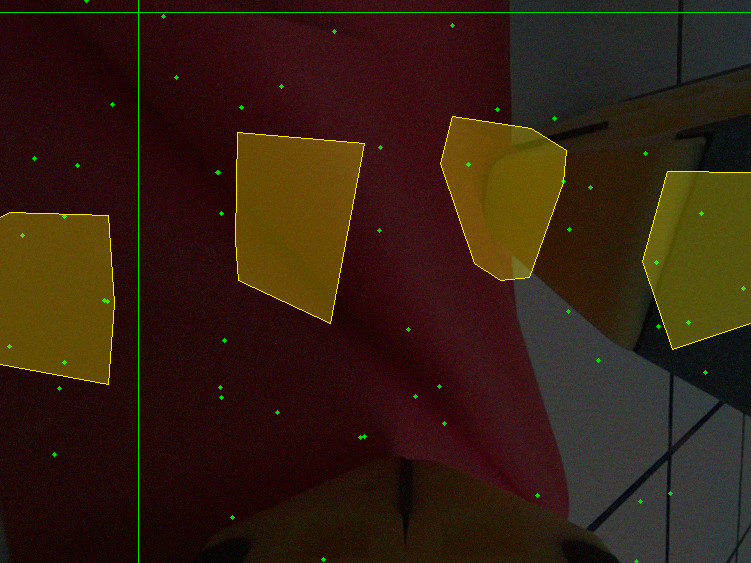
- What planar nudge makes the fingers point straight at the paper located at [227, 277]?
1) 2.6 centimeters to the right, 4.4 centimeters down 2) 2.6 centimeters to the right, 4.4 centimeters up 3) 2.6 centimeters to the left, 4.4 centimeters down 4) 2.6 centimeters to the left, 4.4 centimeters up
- 4
